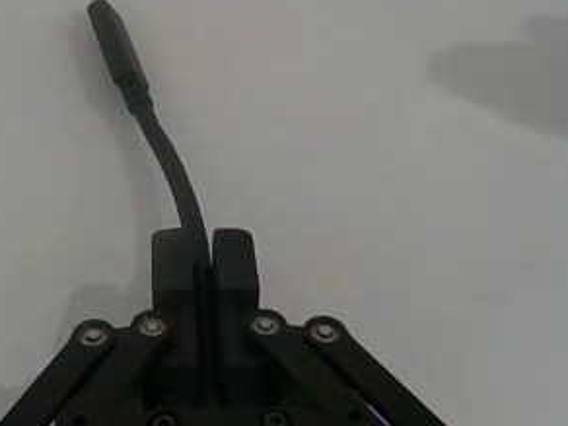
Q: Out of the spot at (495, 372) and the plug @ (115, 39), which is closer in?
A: the spot at (495, 372)
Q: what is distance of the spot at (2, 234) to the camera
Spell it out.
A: eight inches
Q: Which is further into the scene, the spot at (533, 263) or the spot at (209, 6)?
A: the spot at (209, 6)
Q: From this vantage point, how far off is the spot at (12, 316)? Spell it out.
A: eight inches
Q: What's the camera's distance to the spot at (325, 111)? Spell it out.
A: nine inches
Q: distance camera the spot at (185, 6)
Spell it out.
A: ten inches
